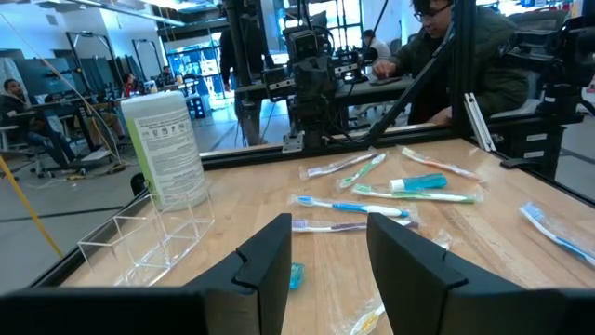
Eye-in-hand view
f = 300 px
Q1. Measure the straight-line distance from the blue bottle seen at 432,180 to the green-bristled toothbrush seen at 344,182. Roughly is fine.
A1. My estimate is 155 millimeters.

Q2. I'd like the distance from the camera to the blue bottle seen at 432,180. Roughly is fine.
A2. It's 499 millimeters away.

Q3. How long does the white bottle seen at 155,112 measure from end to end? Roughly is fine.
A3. Best guess, 205 millimeters.

